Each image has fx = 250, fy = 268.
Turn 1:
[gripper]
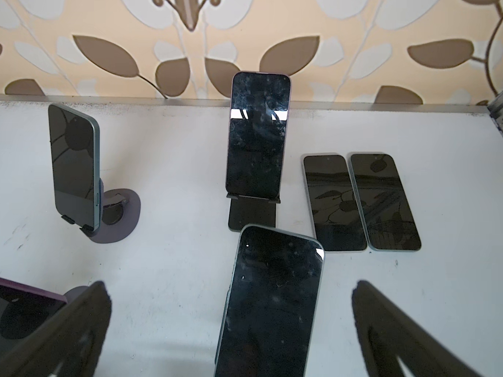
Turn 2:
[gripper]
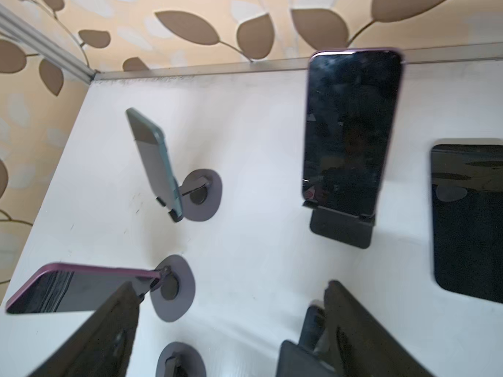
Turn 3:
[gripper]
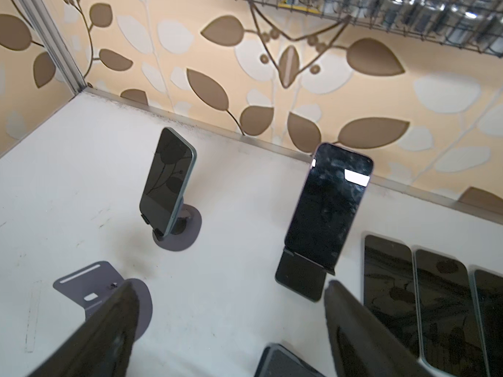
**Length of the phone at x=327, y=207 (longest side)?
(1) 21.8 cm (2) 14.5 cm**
(2) 14.5 cm

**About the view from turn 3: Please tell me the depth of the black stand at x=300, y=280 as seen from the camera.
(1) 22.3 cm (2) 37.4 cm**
(2) 37.4 cm

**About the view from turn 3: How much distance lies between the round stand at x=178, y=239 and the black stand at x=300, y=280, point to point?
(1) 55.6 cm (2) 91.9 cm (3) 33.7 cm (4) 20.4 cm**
(4) 20.4 cm

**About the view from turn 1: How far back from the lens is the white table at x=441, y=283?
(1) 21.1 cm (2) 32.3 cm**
(2) 32.3 cm

